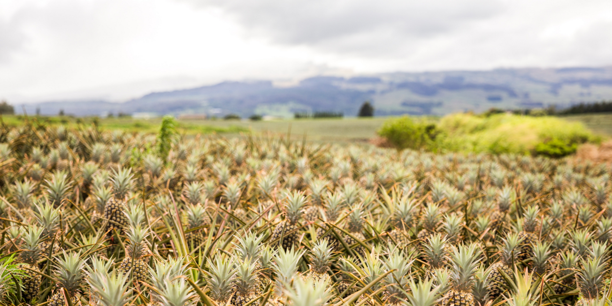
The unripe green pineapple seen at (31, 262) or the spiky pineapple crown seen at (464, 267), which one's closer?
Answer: spiky pineapple crown
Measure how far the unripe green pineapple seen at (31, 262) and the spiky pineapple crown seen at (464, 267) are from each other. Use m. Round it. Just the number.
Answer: 1.8
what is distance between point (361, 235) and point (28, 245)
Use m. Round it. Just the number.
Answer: 1.5
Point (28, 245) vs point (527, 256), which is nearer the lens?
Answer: point (28, 245)
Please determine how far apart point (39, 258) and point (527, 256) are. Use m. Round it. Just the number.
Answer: 2.3
